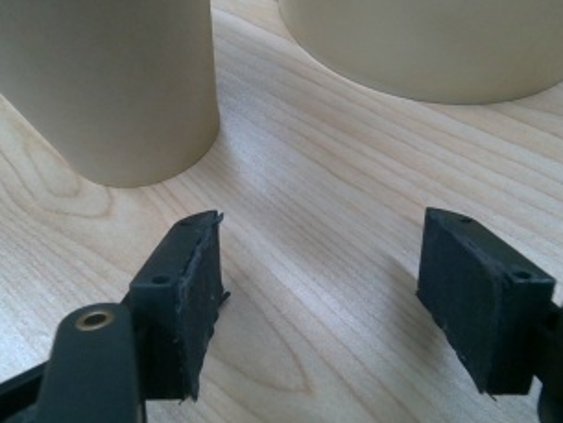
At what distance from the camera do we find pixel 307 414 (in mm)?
93

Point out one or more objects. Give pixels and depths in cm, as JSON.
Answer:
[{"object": "small beige paper cup", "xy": [85, 76], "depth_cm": 8.7}, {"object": "larger beige container", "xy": [451, 36], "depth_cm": 12.2}]

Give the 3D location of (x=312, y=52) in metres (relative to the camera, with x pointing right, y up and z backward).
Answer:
(0.012, 0.062, -0.156)

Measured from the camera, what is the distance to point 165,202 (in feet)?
0.41

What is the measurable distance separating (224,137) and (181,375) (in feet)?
0.29

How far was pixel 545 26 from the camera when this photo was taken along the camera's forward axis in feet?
0.39

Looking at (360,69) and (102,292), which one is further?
(360,69)

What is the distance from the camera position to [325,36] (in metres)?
0.15

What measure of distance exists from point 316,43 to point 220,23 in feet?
0.15

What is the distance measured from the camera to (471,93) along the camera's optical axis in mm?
138

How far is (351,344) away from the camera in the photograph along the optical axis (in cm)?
10.1

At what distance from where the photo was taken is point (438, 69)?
5.20 inches

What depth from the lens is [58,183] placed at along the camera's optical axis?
0.13 metres

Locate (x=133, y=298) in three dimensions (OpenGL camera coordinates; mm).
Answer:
(-24, -14, -64)

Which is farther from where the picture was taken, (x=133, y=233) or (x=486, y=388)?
(x=133, y=233)

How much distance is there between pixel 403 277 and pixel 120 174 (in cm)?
8.7

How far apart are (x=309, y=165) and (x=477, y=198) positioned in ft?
0.17

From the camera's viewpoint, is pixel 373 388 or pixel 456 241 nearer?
pixel 456 241
